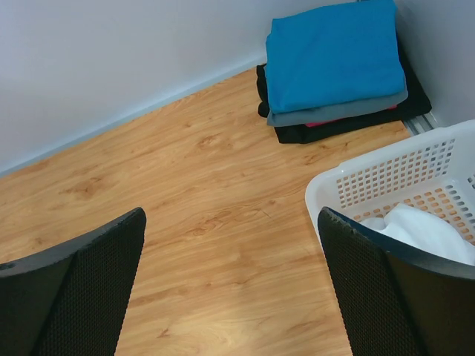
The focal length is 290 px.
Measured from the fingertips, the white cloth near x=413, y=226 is 32.3 cm away.
